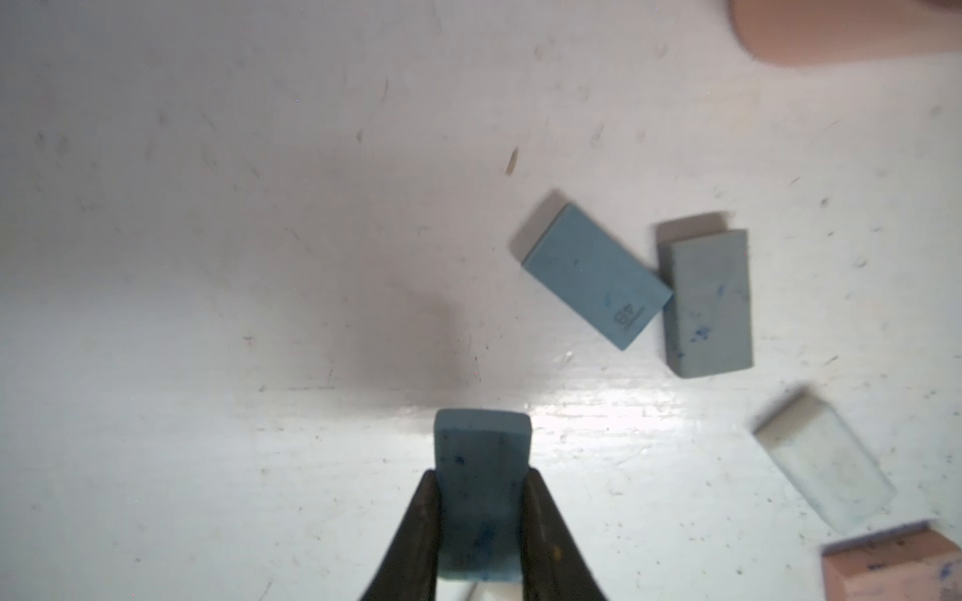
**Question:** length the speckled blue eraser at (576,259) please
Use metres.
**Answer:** Roughly 0.044 meters.

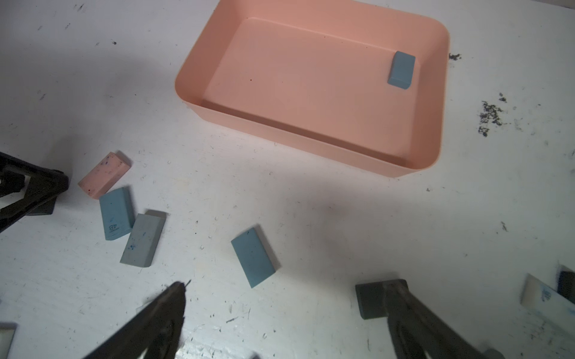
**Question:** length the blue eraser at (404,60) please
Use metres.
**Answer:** Roughly 0.046 meters.

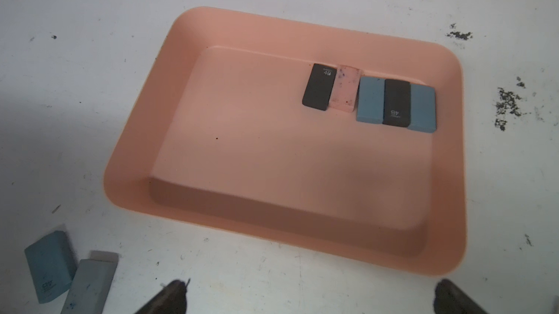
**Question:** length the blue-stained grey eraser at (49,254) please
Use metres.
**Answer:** Roughly 0.046 meters.

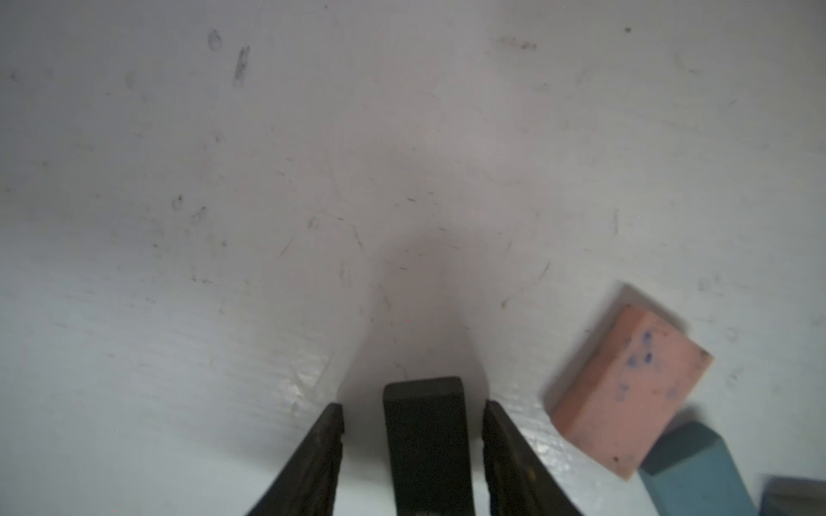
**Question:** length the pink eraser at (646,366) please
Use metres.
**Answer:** Roughly 0.042 meters.

